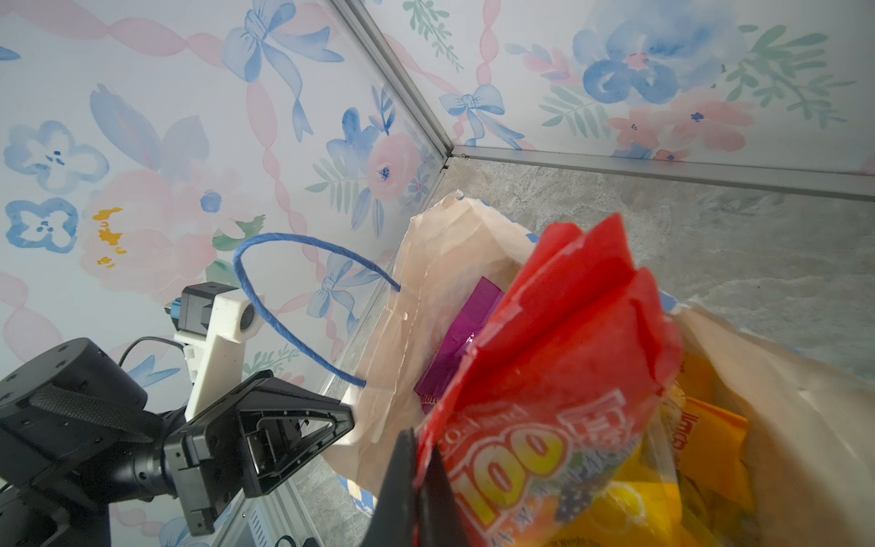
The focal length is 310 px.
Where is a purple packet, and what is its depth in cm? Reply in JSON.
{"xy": [484, 299], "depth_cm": 30.7}
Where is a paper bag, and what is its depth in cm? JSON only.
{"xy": [463, 244], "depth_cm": 27.2}
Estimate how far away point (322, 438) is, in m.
0.224
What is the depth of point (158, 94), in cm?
39.1
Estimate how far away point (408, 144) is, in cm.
68.4
